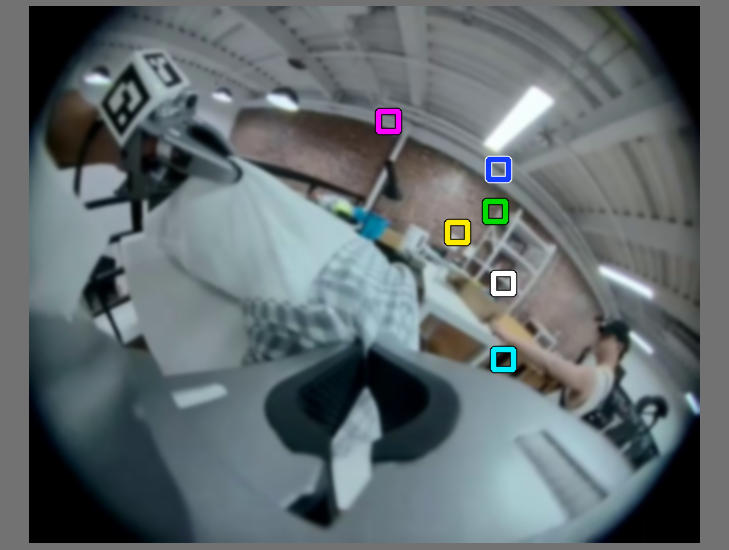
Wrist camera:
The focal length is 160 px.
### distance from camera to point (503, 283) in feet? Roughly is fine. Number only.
8

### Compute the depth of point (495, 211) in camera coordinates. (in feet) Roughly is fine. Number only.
8

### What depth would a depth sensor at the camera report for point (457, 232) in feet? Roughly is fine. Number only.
9

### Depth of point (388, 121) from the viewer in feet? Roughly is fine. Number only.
8

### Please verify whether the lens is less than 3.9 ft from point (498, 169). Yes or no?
No

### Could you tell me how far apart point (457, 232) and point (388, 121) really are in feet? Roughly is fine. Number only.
8

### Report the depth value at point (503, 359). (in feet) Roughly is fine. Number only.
3

